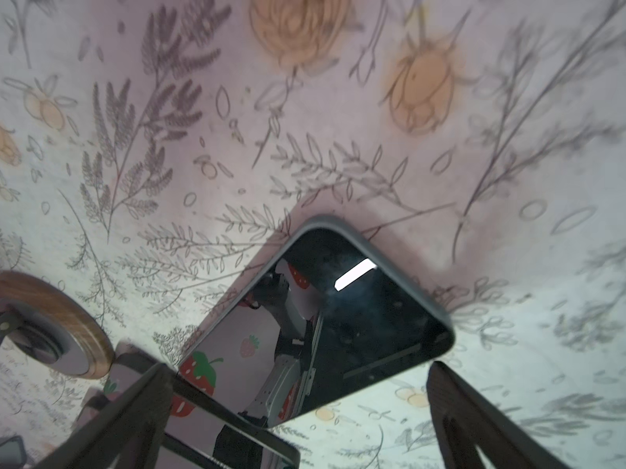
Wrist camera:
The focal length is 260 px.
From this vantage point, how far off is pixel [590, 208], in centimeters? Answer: roughly 8.0 centimeters
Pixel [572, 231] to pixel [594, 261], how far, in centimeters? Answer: roughly 1.3 centimeters
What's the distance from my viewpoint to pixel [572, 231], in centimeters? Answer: roughly 8.4 centimeters
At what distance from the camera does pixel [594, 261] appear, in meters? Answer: roughly 0.087 meters
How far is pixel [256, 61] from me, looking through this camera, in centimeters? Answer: roughly 7.6 centimeters
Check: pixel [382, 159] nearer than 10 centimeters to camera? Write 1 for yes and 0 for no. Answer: 1
